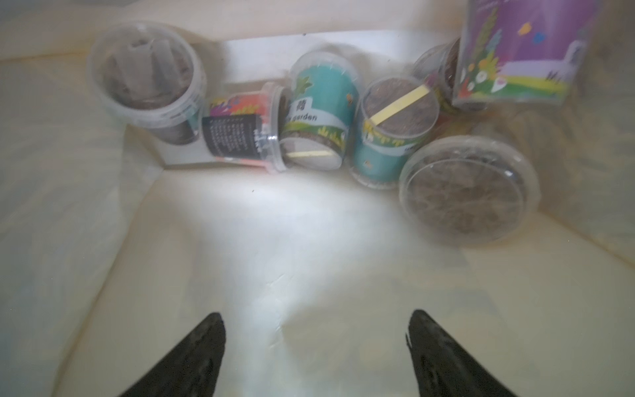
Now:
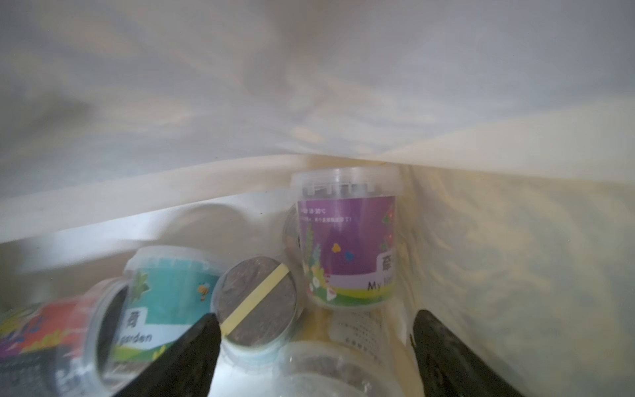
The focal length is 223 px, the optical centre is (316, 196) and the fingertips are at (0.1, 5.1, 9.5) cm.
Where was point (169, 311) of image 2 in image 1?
[328, 103]
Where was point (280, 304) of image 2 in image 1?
[421, 113]
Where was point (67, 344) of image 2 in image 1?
[260, 113]
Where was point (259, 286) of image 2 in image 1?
[401, 99]
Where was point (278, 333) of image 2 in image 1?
[418, 133]
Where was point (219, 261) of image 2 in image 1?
[361, 79]
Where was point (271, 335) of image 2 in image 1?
[413, 134]
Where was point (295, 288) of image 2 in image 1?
[434, 104]
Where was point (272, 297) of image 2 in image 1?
[413, 108]
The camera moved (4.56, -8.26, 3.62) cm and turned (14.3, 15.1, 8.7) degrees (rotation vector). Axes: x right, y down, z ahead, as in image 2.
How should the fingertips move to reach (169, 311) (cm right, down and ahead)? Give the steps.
Same point in image 1: (328, 103)
Lens distortion: small, but non-square pixels can throw off triangulation
Estimated depth ~ 13.3 cm
Right of the camera ~ -8.8 cm
Down from the camera ~ 6.4 cm
Offset = (right, down, depth) - fingertips = (-8.8, 6.4, 13.3) - (0.1, 5.1, 9.5) = (-8.9, 1.3, 3.8) cm
Between the fingers? no
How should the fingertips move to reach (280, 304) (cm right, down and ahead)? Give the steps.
Same point in image 1: (421, 113)
Lens distortion: small, but non-square pixels can throw off triangulation
Estimated depth ~ 13.9 cm
Right of the camera ~ -2.2 cm
Down from the camera ~ 6.3 cm
Offset = (right, down, depth) - fingertips = (-2.2, 6.3, 13.9) - (0.1, 5.1, 9.5) = (-2.3, 1.2, 4.4) cm
Between the fingers? no
